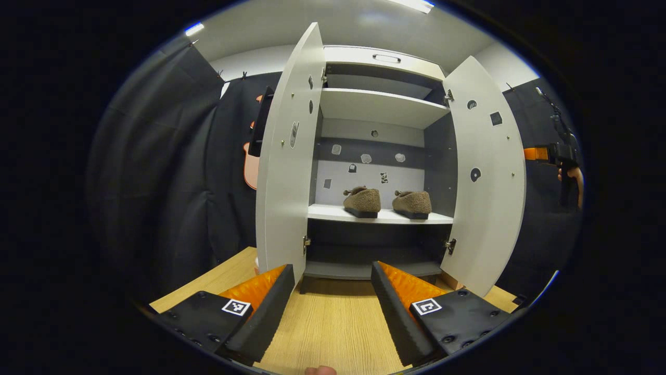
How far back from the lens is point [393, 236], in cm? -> roughly 75.3 centimeters
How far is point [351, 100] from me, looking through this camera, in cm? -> roughly 53.9 centimeters
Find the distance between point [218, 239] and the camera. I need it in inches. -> roughly 33.0 inches
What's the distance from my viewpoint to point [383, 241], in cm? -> roughly 76.2 centimeters
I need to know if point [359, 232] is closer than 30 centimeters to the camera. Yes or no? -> no
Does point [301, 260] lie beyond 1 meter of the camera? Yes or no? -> no
